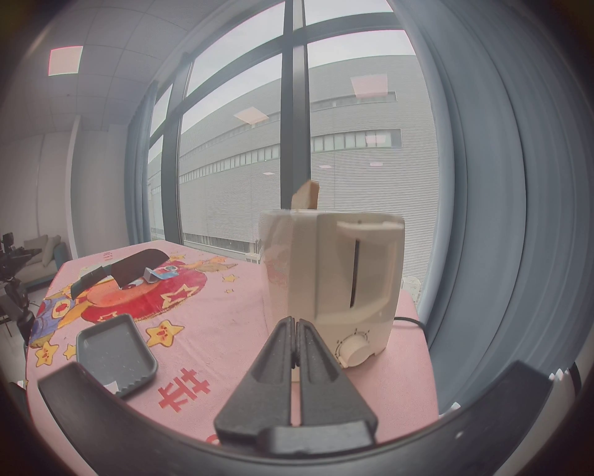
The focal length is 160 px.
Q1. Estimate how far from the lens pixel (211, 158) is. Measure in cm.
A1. 105.4 cm

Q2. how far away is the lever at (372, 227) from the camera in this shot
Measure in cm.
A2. 12.0 cm

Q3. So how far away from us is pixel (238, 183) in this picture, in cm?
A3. 94.2 cm

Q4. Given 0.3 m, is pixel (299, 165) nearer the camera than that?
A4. No

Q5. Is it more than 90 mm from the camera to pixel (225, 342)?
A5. Yes

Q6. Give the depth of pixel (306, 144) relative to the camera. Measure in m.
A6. 0.673 m

